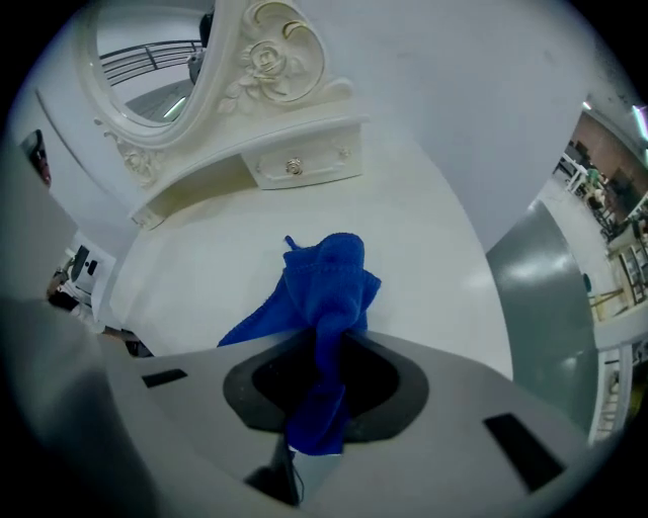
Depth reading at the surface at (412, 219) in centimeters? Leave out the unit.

16.1

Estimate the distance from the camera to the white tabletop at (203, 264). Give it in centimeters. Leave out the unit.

19.6

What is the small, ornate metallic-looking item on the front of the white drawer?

It is a drawer knob.

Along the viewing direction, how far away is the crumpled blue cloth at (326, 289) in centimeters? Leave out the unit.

10.0

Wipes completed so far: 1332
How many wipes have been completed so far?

1332 wipes

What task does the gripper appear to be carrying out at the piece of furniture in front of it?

It seems to be wiping the dressing table with a cloth.

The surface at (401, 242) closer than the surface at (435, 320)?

Nope

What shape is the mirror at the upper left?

The mirror looks rounded, like an oval.

